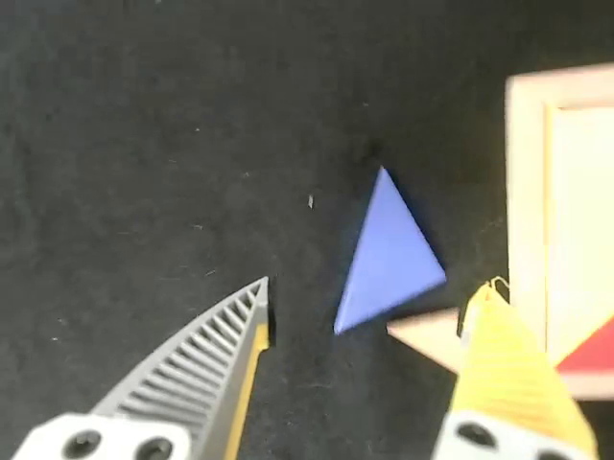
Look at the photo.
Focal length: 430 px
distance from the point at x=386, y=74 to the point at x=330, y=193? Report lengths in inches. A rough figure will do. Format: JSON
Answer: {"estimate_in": 2}
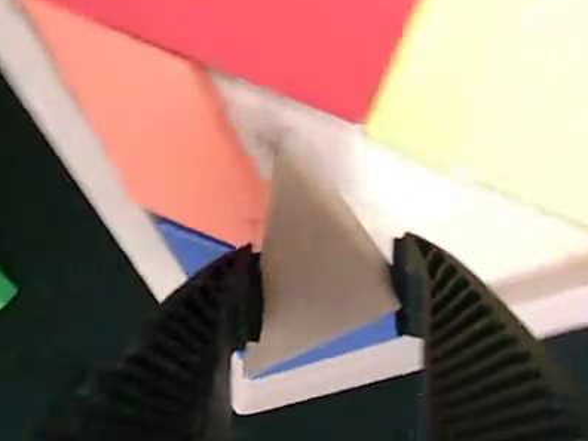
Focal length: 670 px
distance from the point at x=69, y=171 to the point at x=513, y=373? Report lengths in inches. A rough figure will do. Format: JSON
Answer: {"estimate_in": 4}
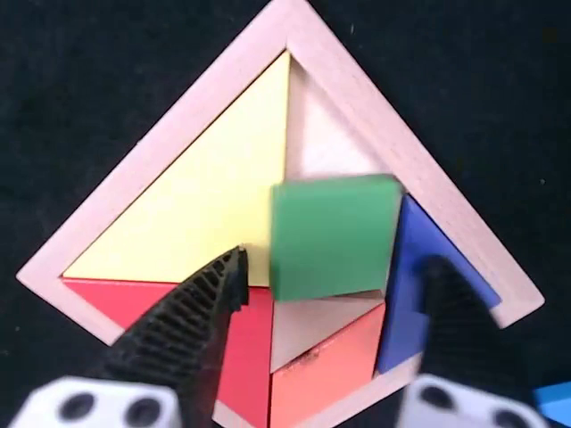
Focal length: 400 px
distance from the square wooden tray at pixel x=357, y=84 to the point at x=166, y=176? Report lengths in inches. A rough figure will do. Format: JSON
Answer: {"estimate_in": 2}
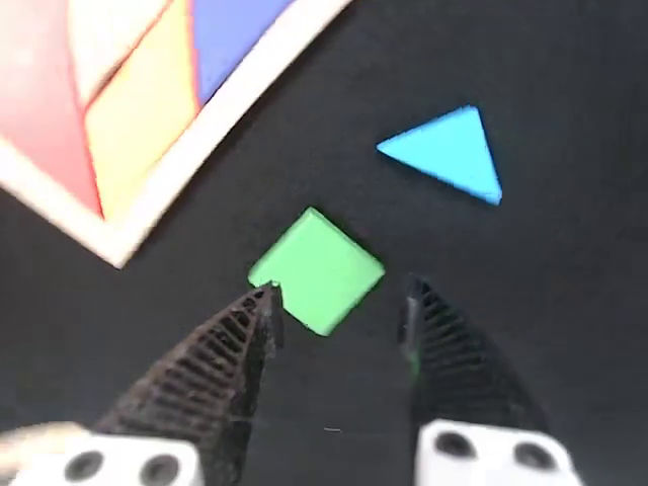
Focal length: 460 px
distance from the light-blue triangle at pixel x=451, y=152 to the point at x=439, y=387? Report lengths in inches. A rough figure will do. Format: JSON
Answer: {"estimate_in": 4}
